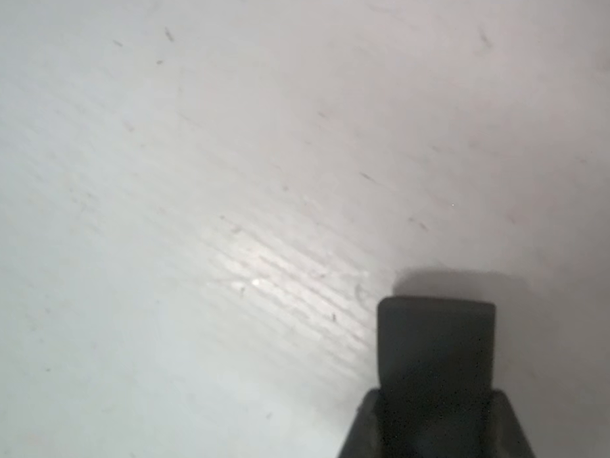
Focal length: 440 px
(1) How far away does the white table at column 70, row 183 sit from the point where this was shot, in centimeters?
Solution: Roughly 12.4 cm from the viewpoint.
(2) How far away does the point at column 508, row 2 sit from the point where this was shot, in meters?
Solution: I'd estimate 0.078 m.
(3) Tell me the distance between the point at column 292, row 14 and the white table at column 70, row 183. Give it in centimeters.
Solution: The distance is about 6.7 cm.
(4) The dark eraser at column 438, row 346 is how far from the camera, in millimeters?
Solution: Roughly 90 mm.
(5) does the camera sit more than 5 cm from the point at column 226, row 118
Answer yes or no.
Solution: yes
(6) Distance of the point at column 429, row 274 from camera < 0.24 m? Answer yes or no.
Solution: yes
